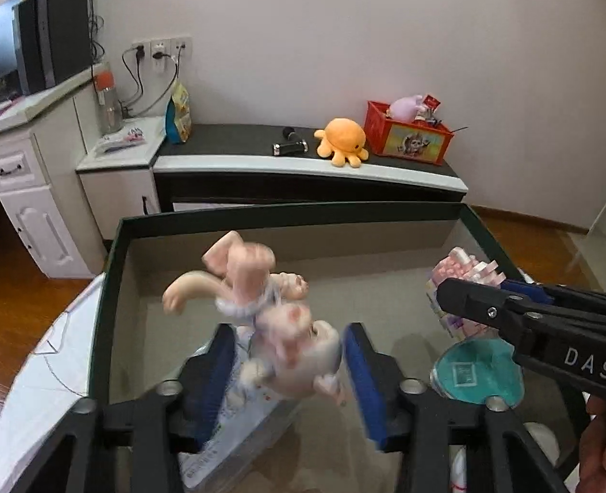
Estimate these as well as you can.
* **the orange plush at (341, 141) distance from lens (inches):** 37.8
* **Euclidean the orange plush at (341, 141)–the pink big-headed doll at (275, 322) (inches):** 37.7
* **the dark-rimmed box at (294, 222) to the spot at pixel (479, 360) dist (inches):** 6.1
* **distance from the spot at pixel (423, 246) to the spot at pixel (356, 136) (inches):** 31.4
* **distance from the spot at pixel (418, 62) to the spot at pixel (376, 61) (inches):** 7.6
